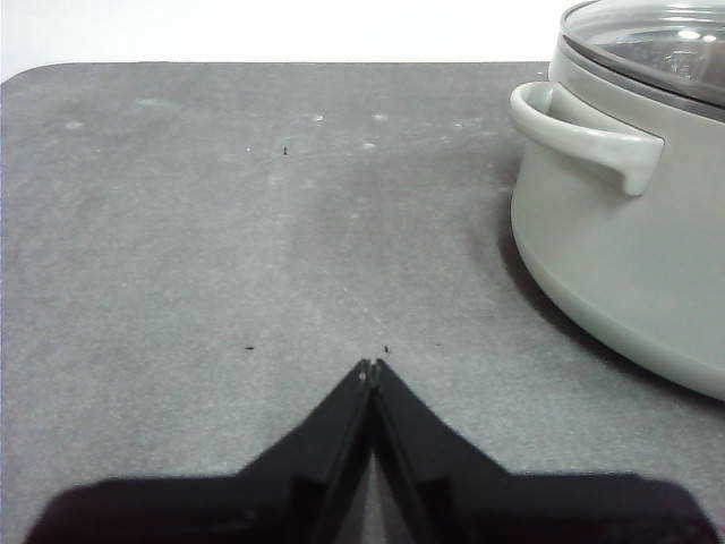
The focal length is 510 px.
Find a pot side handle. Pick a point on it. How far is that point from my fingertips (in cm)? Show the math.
Where the fingertips would meet: pixel (370, 376), depth: about 13.3 cm
Pot side handle: pixel (537, 118), depth: about 21.2 cm
Forward = object depth - fingertip depth = 21.2 - 13.3 = 7.9 cm
Right of the fingertips: about 6.8 cm
Down from the fingertips: about -9.0 cm
Straight-line distance = sqrt(forward^2 + right^2 + down^2) = sqrt(7.9^2 + 6.8^2 + (-9.0)^2) = 13.8 cm
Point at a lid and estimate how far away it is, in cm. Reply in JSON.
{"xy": [665, 44], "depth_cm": 32.6}
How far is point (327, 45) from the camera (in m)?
0.688
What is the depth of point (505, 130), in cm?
50.7
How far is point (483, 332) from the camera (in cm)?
28.4
